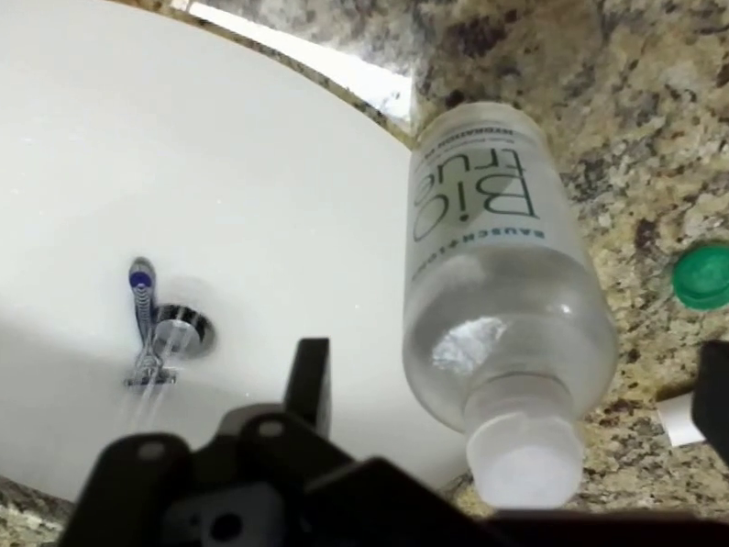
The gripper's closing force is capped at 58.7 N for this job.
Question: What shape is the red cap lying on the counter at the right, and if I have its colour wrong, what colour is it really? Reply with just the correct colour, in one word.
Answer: Green

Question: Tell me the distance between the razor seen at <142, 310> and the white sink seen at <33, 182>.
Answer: 13.5 centimetres

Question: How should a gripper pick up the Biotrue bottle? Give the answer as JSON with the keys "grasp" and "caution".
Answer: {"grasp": "close the fingers around the sides of the body", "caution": "use a gentle grip so the plastic is not squeezed"}

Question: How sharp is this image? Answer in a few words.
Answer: Somewhat soft and slightly blurry.

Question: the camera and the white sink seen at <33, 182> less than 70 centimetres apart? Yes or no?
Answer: Yes

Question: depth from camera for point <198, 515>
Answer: 10.9 centimetres

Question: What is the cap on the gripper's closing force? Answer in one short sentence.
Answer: The closing force is capped at 58.7 N.

